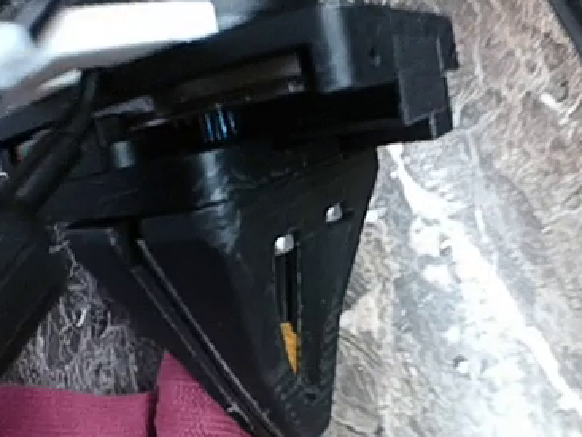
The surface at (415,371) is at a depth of 16.3 centimeters.
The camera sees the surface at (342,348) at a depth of 16.7 centimeters.
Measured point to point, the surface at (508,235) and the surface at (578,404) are 6.3 centimeters apart.
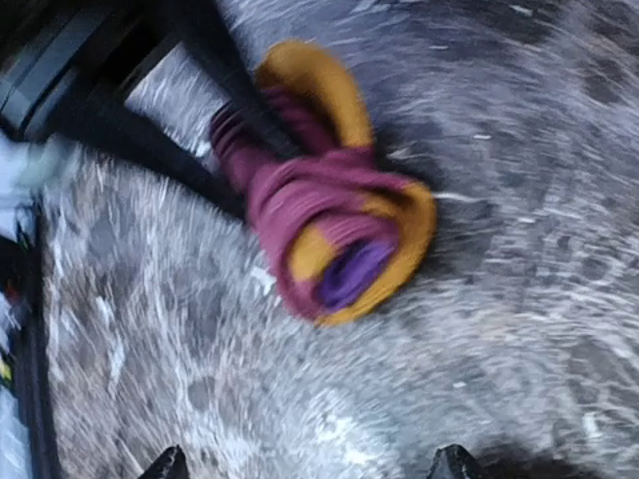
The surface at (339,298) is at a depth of 11.9 centimeters.
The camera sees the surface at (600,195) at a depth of 10.0 centimeters.
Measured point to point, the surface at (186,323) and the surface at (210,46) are 12.0 centimeters apart.
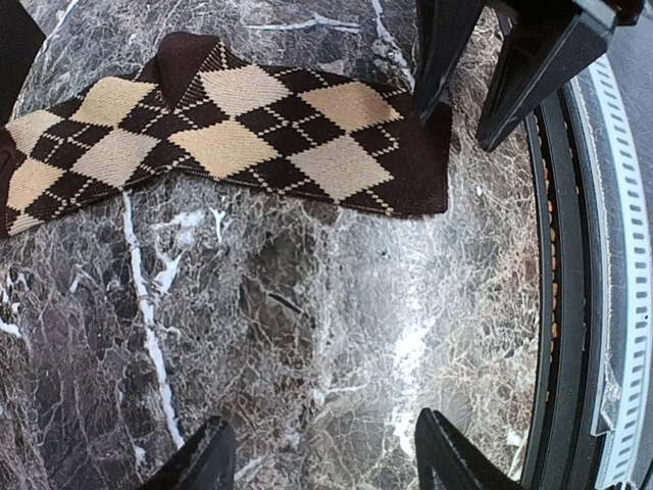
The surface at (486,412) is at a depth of 16.1 centimeters.
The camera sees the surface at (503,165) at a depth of 18.3 centimeters.
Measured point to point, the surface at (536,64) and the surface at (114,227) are 21.1 centimeters apart.
